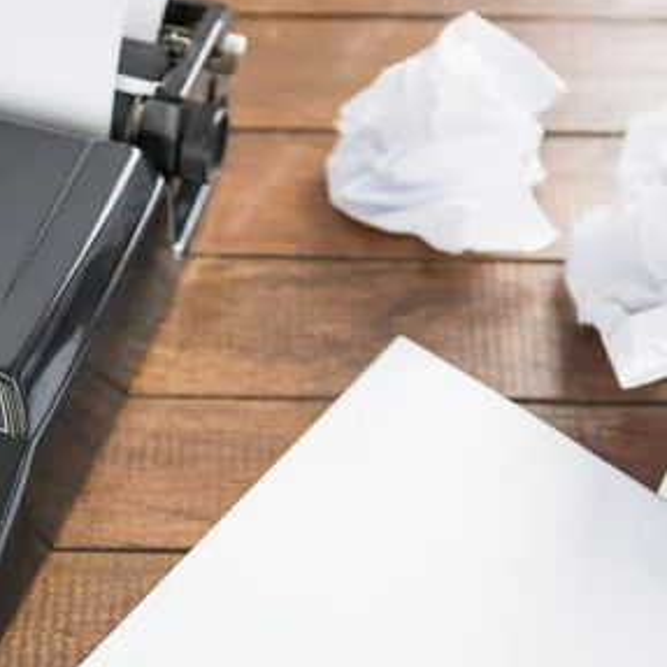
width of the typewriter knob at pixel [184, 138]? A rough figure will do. 3 cm
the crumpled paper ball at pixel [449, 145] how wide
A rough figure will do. 9 cm
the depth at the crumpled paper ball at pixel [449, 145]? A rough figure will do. 96 cm
